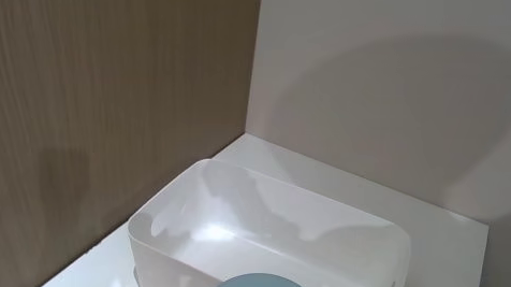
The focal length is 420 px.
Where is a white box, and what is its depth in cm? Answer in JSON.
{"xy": [223, 220], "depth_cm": 64.0}
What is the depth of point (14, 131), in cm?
42.1
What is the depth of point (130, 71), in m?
0.529
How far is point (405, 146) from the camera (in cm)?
72.8
